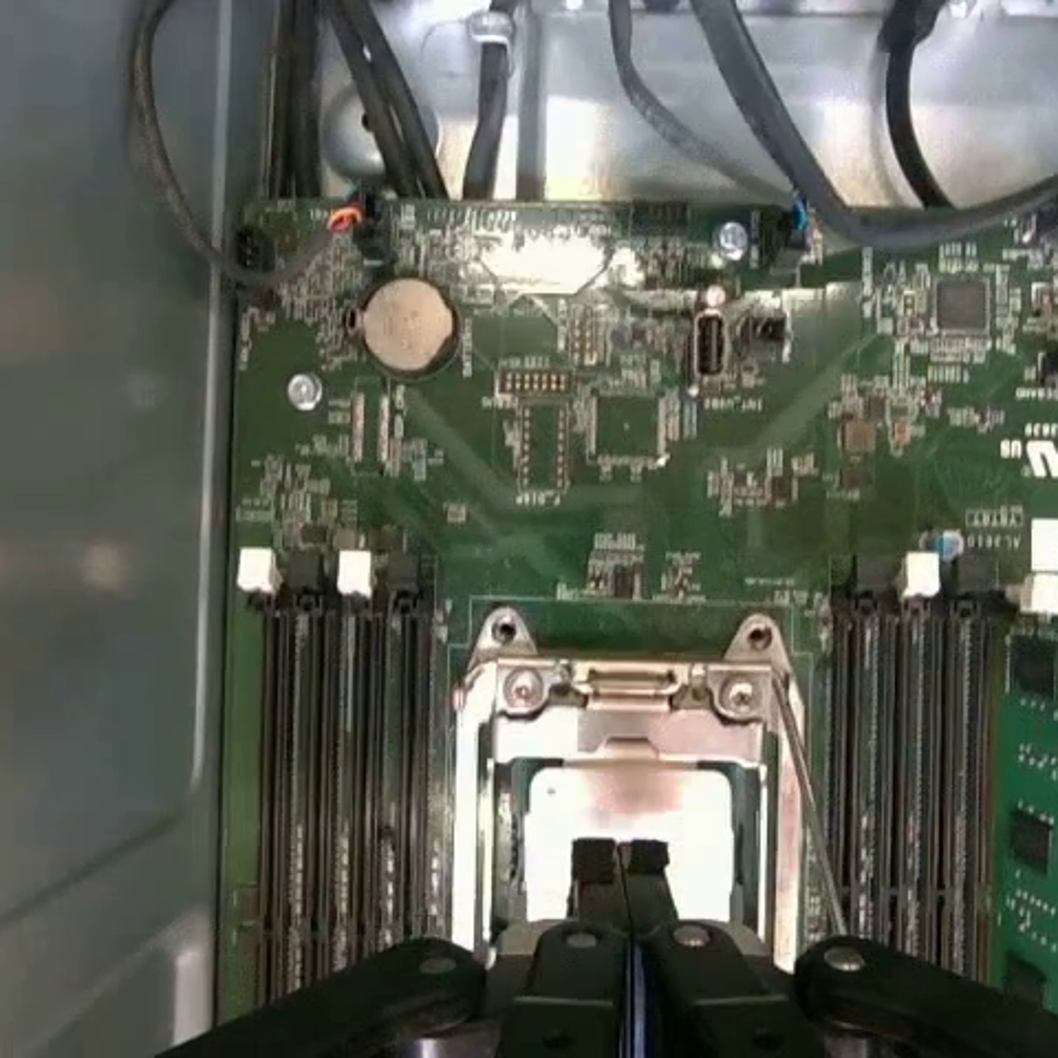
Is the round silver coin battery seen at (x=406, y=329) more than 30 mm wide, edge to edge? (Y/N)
N
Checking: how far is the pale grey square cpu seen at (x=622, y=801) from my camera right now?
About 184 mm
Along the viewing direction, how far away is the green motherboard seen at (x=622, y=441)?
About 194 mm
